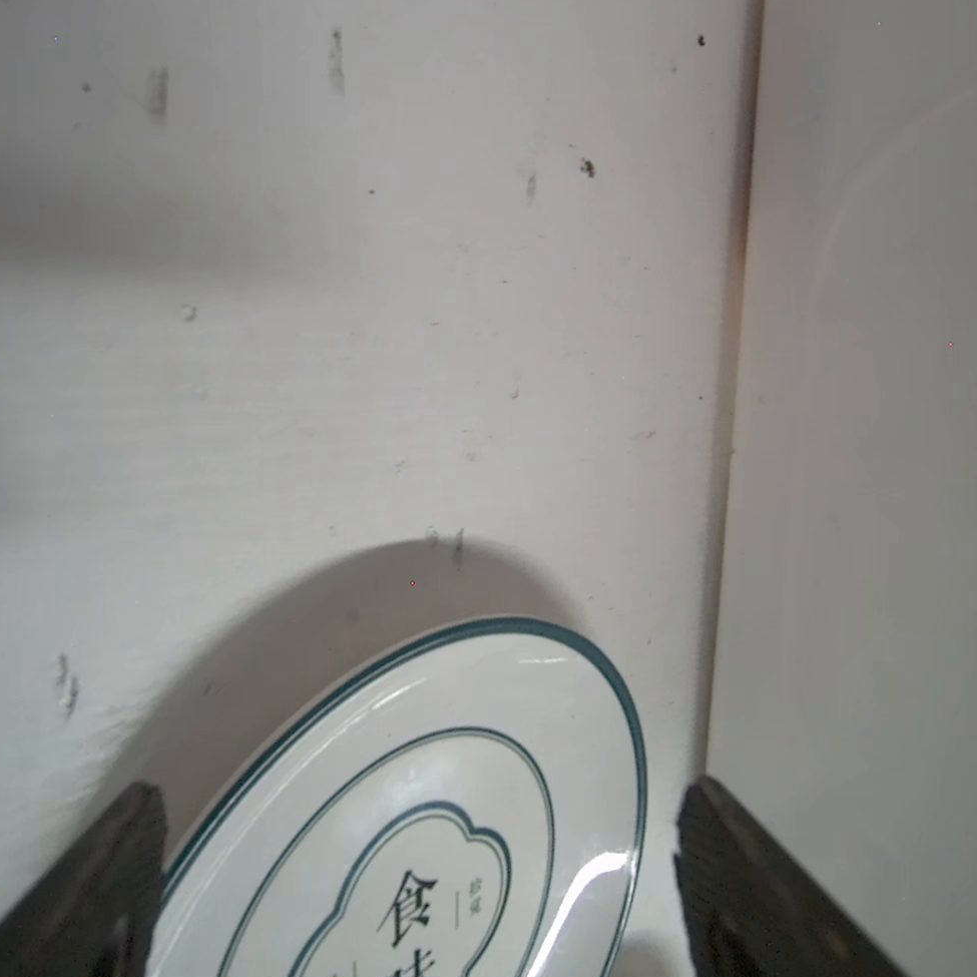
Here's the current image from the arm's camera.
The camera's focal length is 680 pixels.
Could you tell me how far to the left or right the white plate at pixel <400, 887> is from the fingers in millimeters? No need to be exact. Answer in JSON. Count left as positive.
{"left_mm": 4}
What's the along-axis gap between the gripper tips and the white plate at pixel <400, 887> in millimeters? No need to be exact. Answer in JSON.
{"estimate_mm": 57}
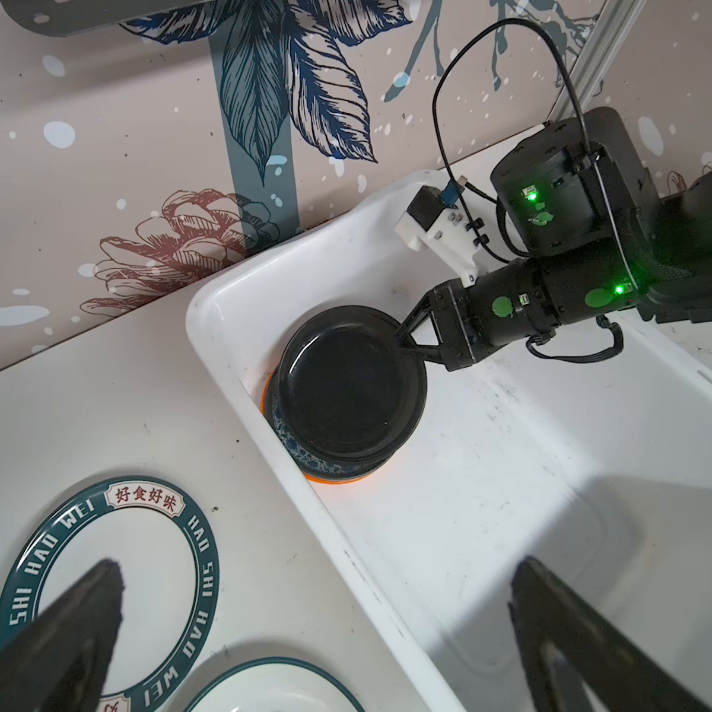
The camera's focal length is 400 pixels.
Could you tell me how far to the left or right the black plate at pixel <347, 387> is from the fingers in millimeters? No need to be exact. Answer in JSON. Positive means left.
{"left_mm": -39}
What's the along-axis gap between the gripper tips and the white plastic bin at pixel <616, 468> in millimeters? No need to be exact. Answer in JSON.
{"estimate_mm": 240}
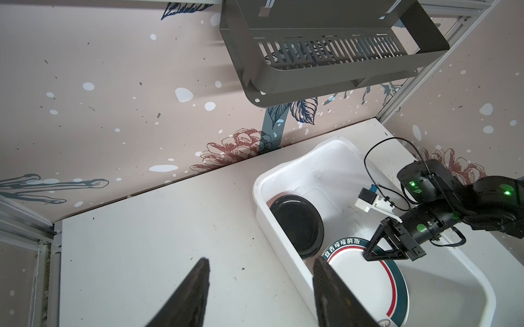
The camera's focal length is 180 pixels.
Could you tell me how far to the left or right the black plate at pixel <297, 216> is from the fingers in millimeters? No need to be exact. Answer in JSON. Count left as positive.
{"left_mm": -102}
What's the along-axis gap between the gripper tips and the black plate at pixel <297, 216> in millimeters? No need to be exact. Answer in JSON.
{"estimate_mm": 311}
